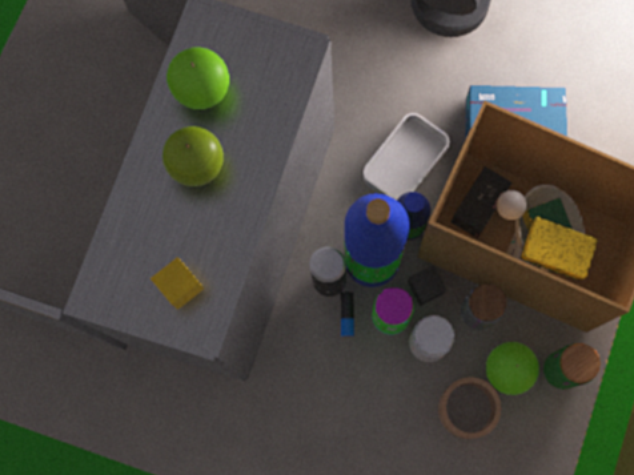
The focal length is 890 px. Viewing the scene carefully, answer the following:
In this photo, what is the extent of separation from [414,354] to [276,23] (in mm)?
545

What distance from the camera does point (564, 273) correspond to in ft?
4.215

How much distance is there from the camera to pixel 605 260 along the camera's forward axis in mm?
1418

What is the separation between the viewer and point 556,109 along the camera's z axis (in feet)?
4.656

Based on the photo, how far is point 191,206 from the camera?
1.120 metres

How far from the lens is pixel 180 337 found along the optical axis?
1083 mm

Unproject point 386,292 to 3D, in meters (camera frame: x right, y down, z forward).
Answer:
(0.103, 0.081, 1.311)

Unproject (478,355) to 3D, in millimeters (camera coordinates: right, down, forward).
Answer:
(256, 188, 1393)

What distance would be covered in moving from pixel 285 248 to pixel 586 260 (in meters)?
0.449

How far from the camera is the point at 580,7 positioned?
1528 mm

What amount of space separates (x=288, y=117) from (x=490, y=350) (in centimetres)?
51.9

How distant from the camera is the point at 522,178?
145.5 cm

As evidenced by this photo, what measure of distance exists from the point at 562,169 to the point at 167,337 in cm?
65.4

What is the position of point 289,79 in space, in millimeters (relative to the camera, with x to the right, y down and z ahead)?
(-34, -203, 1156)

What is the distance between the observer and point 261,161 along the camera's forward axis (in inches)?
44.52

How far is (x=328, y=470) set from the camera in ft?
4.464
